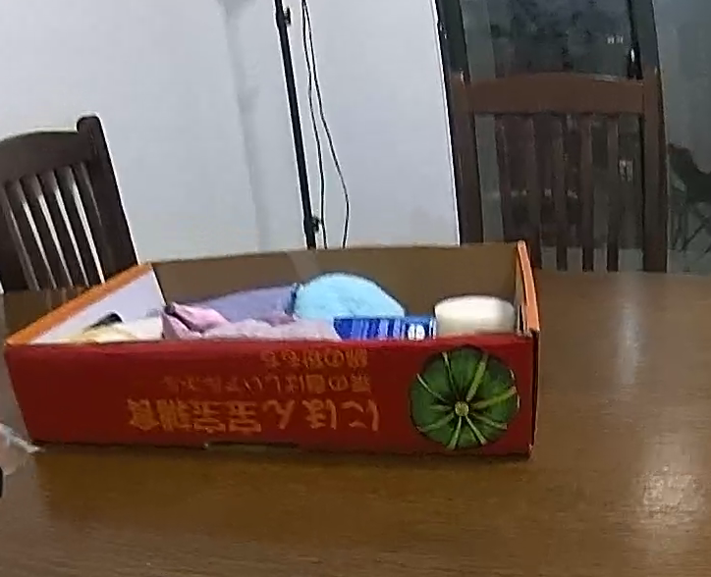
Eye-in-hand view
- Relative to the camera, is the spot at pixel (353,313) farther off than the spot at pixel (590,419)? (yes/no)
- yes
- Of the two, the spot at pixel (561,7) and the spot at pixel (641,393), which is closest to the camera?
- the spot at pixel (641,393)
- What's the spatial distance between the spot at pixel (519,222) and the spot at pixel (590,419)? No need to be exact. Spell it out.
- one hundred fourteen centimetres
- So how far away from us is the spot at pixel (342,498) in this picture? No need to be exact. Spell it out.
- thirty-six centimetres
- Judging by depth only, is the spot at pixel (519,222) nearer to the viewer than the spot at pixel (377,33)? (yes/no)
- yes
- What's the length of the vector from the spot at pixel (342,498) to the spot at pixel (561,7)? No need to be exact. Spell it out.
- one hundred ninety-five centimetres
